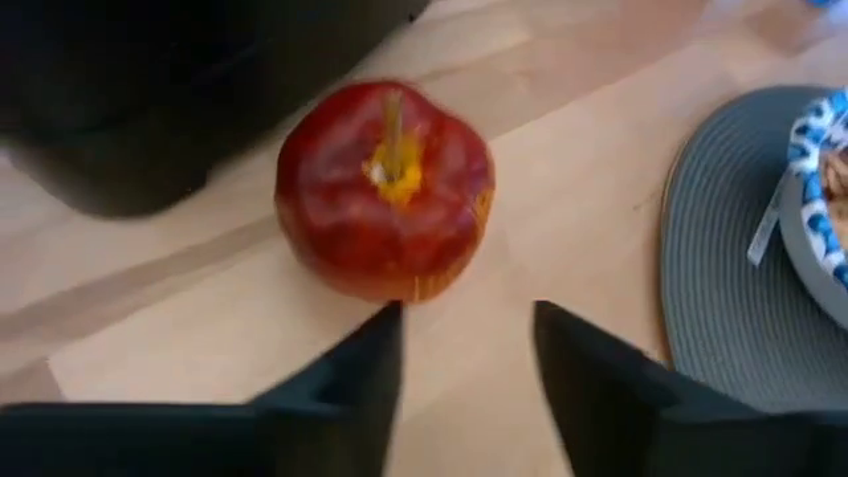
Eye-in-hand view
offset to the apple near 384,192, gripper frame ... 2.2 cm to the left / 2.9 cm up / 1.4 cm forward.
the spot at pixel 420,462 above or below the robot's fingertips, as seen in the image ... Below.
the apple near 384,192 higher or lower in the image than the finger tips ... Higher.
